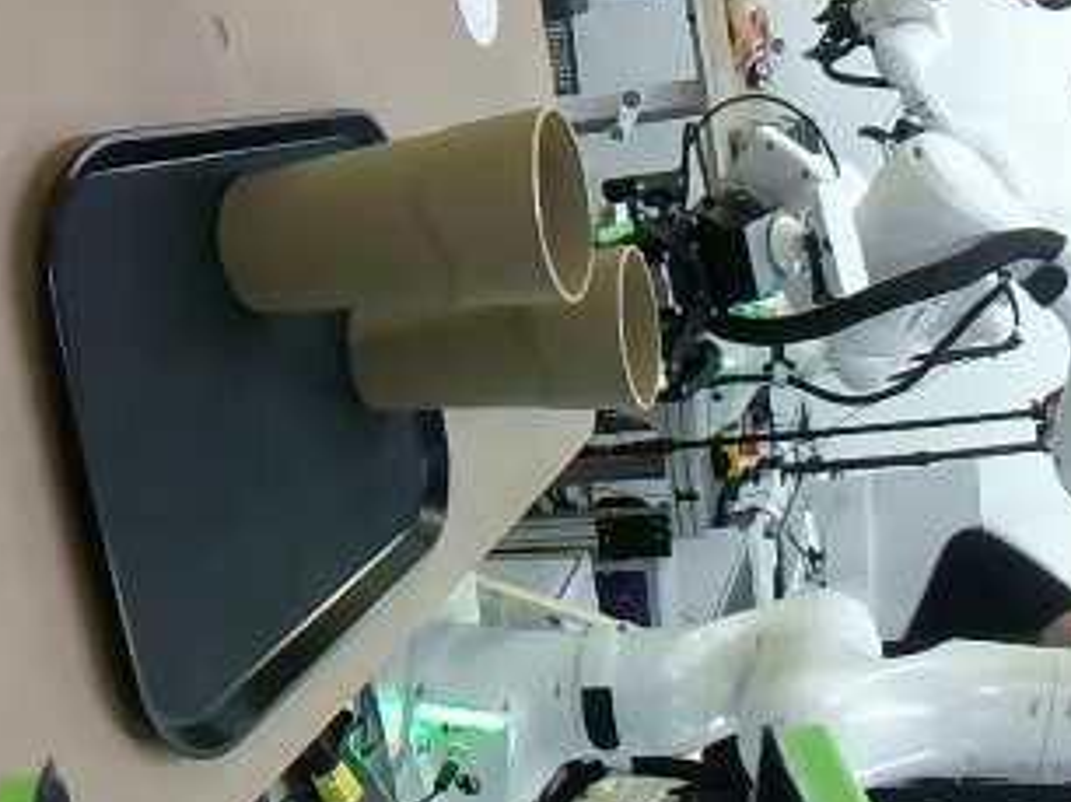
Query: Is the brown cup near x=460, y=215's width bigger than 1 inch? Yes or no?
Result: Yes
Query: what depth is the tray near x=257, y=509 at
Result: 0.591 meters
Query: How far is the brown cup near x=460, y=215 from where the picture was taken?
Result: 0.520 meters
